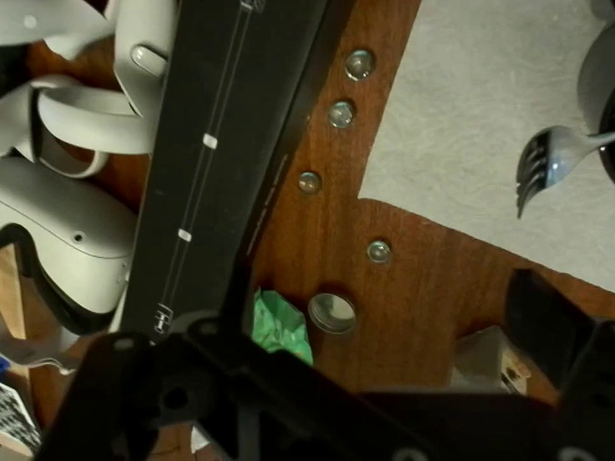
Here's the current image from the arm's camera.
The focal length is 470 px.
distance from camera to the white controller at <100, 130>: 0.315 m
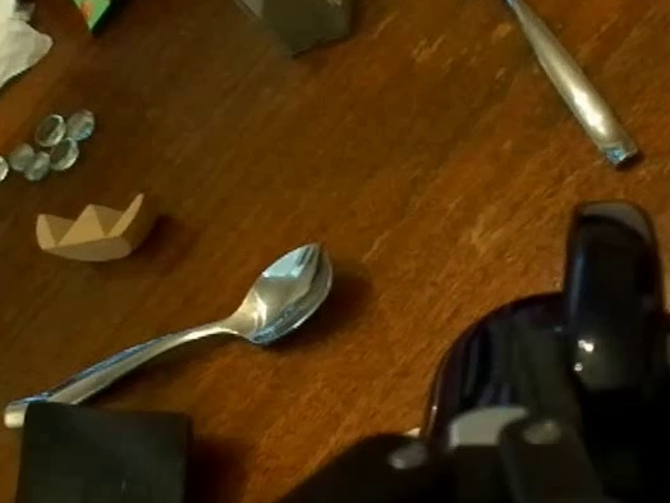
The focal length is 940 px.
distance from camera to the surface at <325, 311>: 0.432 m
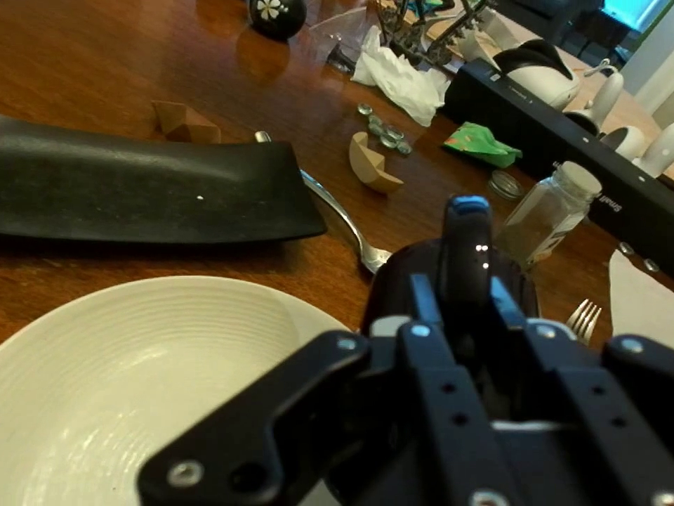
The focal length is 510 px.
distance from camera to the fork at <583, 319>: 0.471 m
